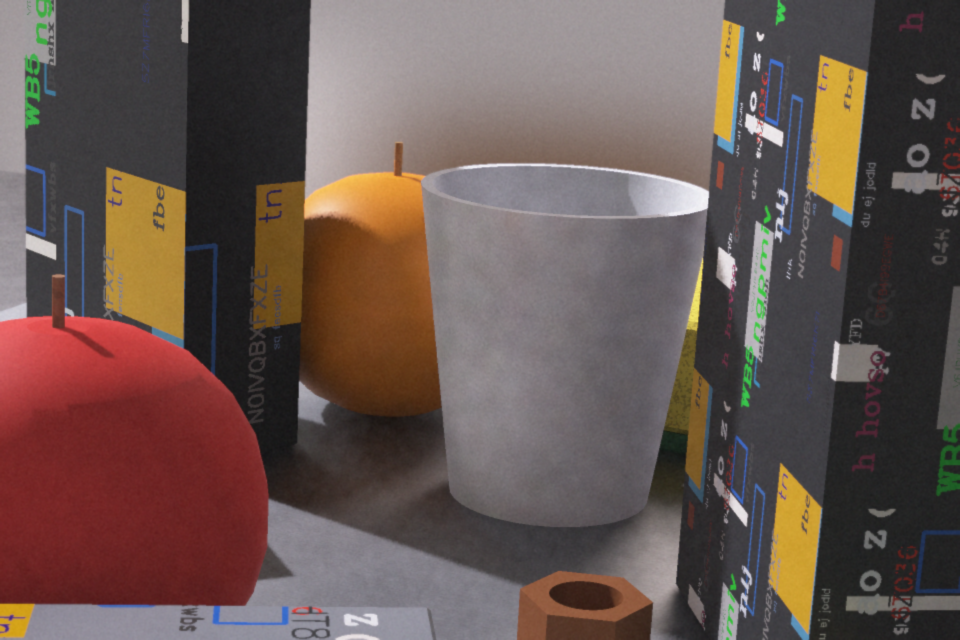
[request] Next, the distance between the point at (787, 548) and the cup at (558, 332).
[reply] 11.7 centimetres
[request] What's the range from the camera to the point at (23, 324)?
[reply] 36.8 centimetres
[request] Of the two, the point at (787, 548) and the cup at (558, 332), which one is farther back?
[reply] The cup at (558, 332)
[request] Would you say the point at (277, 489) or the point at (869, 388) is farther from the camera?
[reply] The point at (277, 489)
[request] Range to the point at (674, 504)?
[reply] 51.6 centimetres
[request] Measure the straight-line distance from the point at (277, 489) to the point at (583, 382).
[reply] 9.3 centimetres
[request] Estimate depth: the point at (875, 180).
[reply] 33.7 centimetres
